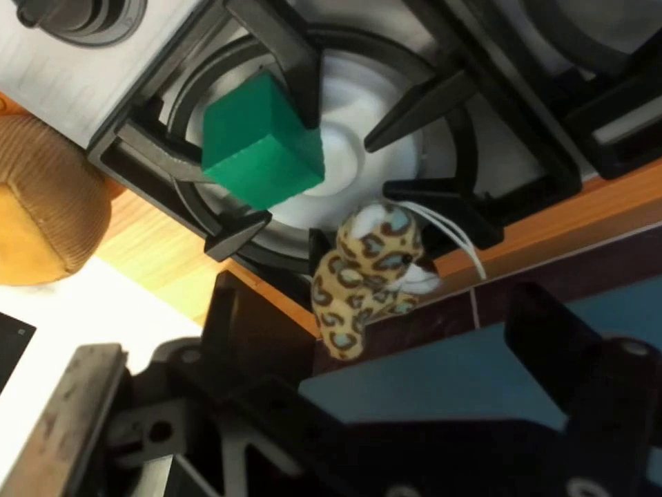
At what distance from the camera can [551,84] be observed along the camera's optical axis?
15.6 centimetres

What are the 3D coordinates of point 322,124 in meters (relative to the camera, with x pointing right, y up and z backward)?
(-0.003, 0.044, -0.180)

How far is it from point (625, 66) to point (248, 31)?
4.14 inches

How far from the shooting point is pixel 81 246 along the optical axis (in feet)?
0.70

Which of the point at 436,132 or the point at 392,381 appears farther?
the point at 392,381

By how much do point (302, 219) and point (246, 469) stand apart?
12.9 centimetres

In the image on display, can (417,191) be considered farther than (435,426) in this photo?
Yes

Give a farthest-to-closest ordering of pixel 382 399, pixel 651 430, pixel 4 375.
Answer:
pixel 4 375 → pixel 382 399 → pixel 651 430

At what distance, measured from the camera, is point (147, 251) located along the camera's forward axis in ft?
0.91

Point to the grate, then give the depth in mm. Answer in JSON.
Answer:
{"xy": [417, 115], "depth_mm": 160}

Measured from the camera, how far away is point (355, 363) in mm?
278

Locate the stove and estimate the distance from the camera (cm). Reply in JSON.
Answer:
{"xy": [65, 86], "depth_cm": 18.6}

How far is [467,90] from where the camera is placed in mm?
154

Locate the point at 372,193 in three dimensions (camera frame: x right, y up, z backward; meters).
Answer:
(0.016, 0.021, -0.200)

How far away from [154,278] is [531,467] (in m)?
0.25

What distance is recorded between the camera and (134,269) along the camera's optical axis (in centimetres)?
28.8

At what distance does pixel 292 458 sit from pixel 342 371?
0.18 metres

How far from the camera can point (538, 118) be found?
0.16 meters

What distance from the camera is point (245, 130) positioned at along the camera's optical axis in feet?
0.52
